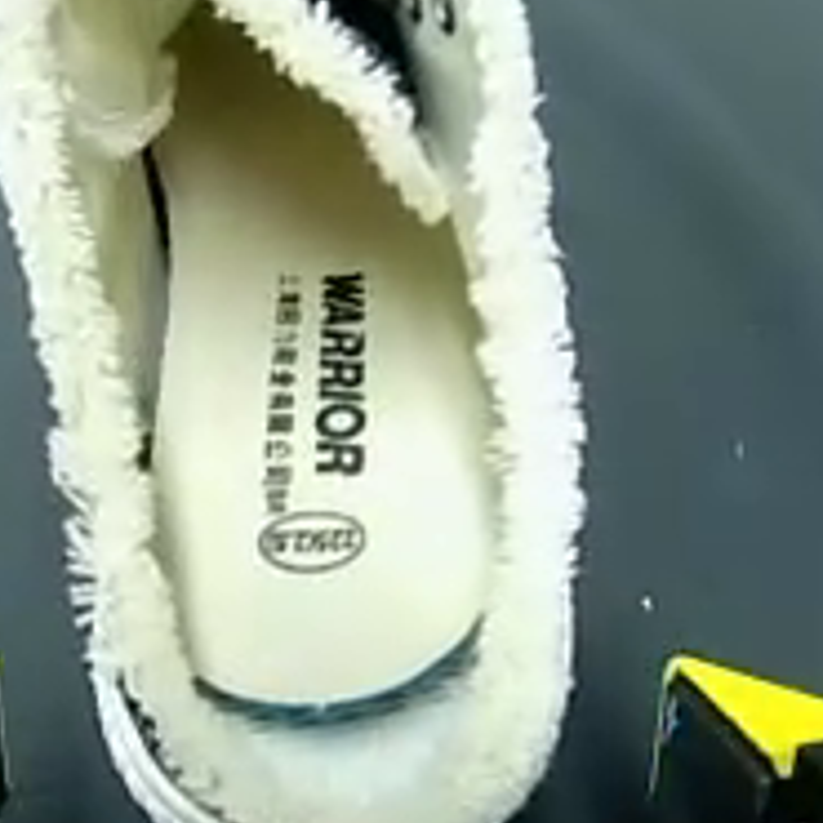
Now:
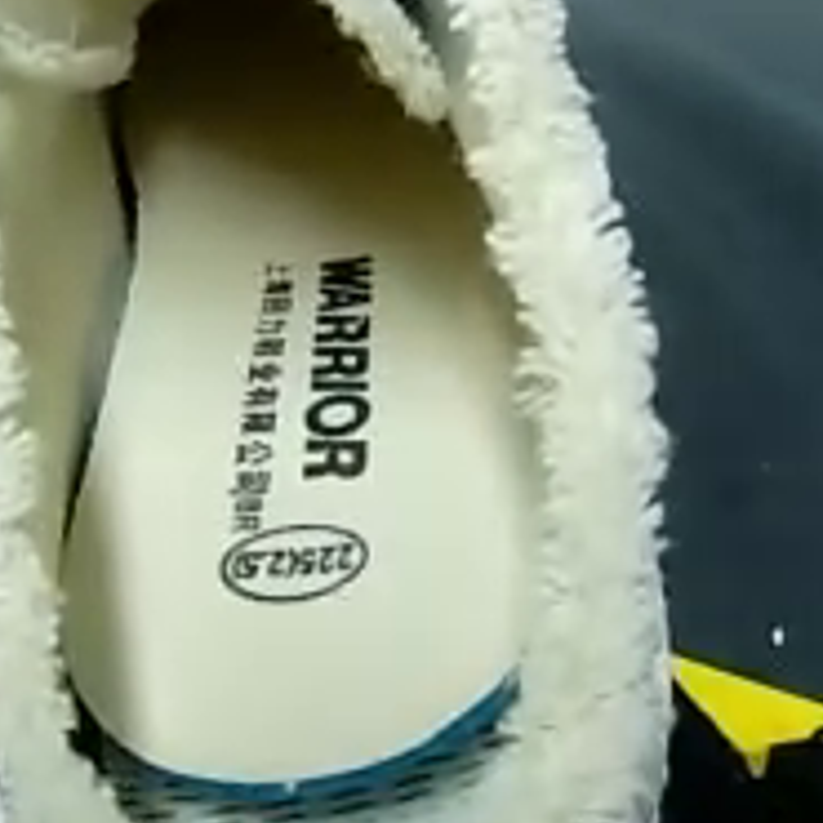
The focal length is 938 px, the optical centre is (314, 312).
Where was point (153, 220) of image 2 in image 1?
[182, 225]
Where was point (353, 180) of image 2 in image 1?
[350, 213]
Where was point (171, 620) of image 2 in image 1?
[219, 580]
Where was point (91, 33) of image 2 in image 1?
[149, 93]
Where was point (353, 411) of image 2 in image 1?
[352, 418]
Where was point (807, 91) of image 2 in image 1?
[744, 105]
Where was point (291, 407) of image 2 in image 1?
[304, 411]
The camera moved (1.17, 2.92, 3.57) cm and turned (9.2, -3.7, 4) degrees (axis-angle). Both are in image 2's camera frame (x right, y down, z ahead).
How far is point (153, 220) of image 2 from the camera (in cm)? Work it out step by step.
Match in image 1: (182, 225)
Lens distortion: small
Without the rotation = (182, 225) rotated by (-9.2, 3.7, -4) degrees = (243, 383)
Parallax in y = 383 - 220 = 163 px
Pixels from centre = 383 - 312 = 71 px
Depth = (focal length * move down - pixels from centre * move ahead) / parallax = (938 * 2.92 - 71 * 3.57) / 163 = (2738.96 - 253.47) / 163 = 2485.49 / 163 = 15.2 cm
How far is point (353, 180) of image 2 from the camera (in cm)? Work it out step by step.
Match in image 1: (350, 213)
Lens distortion: small
Without the rotation = (350, 213) rotated by (-9.2, 3.7, -4) degrees = (409, 359)
Parallax in y = 359 - 180 = 179 px
Pixels from centre = 359 - 312 = 47 px
Depth = (focal length * move down - pixels from centre * move ahead) / parallax = (938 * 2.92 - 47 * 3.57) / 179 = (2738.96 - 167.79) / 179 = 2571.17 / 179 = 14.4 cm
